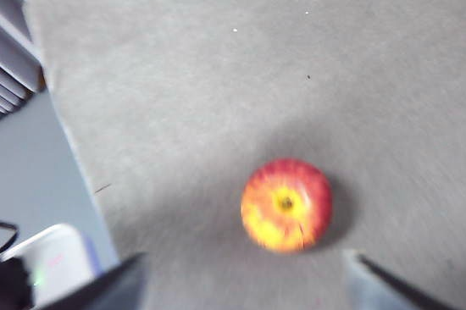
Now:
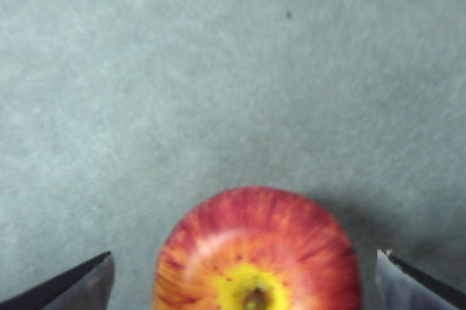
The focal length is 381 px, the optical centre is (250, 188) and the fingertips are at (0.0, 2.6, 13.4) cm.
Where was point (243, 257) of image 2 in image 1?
[283, 184]
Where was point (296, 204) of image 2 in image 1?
[307, 166]
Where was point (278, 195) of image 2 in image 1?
[299, 161]
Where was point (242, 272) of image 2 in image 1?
[282, 191]
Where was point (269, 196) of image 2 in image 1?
[295, 161]
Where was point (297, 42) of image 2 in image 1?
[312, 92]
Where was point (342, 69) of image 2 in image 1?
[335, 108]
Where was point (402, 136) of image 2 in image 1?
[363, 145]
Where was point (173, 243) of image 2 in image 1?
[253, 177]
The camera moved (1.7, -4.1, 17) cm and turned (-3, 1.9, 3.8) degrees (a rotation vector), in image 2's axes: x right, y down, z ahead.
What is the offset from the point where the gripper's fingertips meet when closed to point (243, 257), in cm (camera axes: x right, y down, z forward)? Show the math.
Match in image 1: (283, 184)
Lens distortion: small
Corrected for the turn = (283, 184) rotated by (3, -1.9, -3.8) degrees = (269, 162)
Disparity in y = 162 - 257 = -95 px
Pixels from centre = 162 - 188 = -26 px
Depth = (focal length · move down - pixels from centre · move ahead) / disparity = (381 · (-4.1) - (-26) · 17) / (-95) = (-1562.1 - (-442)) / (-95) = -1120.1 / (-95) = 11.8 cm
Right of the camera = (x - centre x) · depth / focal length = (243 - 250) · 11.8 / 381 = -0.2 cm
Down from the camera = (y - centre y) · depth / focal length = (257 - 188) · 11.8 / 381 = 2.1 cm
From the fingertips = (right, down, depth) - fingertips = (-0.2, 2.1, 11.8) - (0.0, 2.6, 13.4) = (-0.2, -0.5, -1.6) cm
Between the fingers? yes
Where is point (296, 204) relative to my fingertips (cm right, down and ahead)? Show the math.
Match in image 1: (307, 166)
Lens distortion: small
Corrected for the turn = (307, 166) rotated by (3, -1.9, -3.8) degrees = (292, 143)
Disparity in y = 143 - 204 = -61 px
Pixels from centre = 143 - 188 = -45 px
Depth = (focal length · move down - pixels from centre · move ahead) / disparity = (381 · (-4.1) - (-45) · 17) / (-61) = (-1562.1 - (-765)) / (-61) = -797.1 / (-61) = 13.1 cm
Right of the camera = (x - centre x) · depth / focal length = (296 - 250) · 13.1 / 381 = 1.6 cm
Down from the camera = (y - centre y) · depth / focal length = (204 - 188) · 13.1 / 381 = 0.6 cm
From the fingertips = (right, down, depth) - fingertips = (1.6, 0.6, 13.1) - (0.0, 2.6, 13.4) = (1.6, -2.0, -0.3) cm
Between the fingers? no
